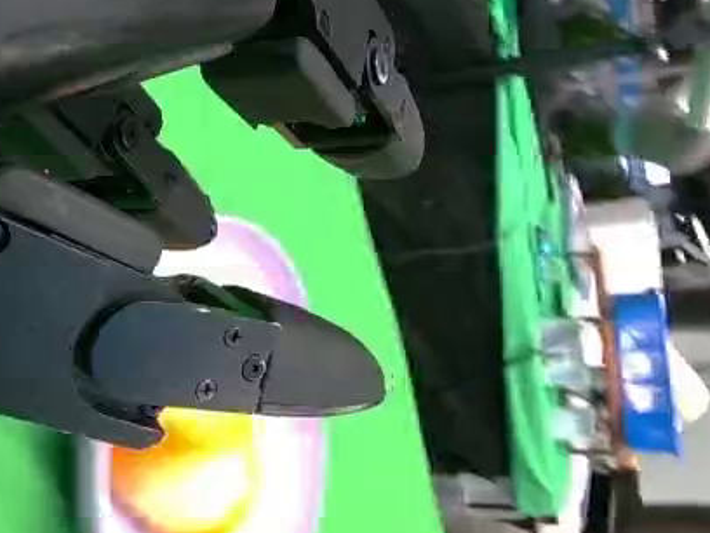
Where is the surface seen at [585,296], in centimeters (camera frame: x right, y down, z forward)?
(46.6, 5.9, 145.2)

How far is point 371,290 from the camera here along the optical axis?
0.577 metres

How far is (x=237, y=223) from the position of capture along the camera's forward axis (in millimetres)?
319

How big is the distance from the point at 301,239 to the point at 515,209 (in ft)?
1.737

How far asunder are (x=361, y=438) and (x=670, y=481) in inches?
40.63

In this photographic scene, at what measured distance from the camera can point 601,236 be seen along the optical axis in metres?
2.187

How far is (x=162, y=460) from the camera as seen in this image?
0.789 feet

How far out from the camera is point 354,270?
1.781 feet

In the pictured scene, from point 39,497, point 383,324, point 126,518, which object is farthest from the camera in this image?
point 383,324

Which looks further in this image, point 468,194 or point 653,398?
point 653,398

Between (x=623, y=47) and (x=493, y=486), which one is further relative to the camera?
(x=493, y=486)

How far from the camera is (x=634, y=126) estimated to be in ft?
5.210

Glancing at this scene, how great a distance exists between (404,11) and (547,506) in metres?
0.728

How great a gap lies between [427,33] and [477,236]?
0.270 m

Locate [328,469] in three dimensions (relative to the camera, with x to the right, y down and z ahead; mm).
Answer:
(-18, 132, 458)

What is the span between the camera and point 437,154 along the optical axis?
0.891 m

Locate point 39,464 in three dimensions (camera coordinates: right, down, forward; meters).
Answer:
(-0.105, 0.066, 0.224)

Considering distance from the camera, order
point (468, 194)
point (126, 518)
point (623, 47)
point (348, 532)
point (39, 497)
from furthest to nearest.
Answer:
point (468, 194), point (623, 47), point (348, 532), point (126, 518), point (39, 497)

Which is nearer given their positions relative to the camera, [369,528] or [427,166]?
[369,528]

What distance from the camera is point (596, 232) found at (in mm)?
2194

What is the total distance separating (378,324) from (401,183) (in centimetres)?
37.3

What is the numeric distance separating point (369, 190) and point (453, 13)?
255 mm

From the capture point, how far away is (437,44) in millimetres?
840
